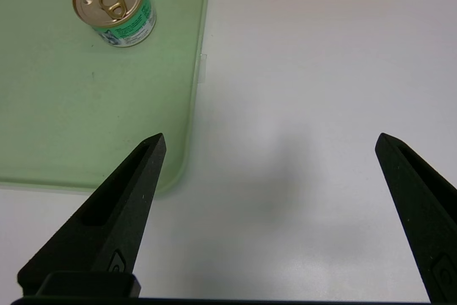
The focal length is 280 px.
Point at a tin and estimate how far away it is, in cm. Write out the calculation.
Pixel: (120, 19)
Edges: (86, 23), (154, 23)
Size in pixels = 154 - 86 = 68 px
Real size: about 6.0 cm
Distance = focal length * real size / size in pixels = 280 * 6.0 / 68 = 24.7 cm
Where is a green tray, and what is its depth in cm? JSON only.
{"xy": [75, 95], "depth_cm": 26.7}
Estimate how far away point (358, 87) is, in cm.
26.0
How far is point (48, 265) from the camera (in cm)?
6.6
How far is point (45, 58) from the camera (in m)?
0.280
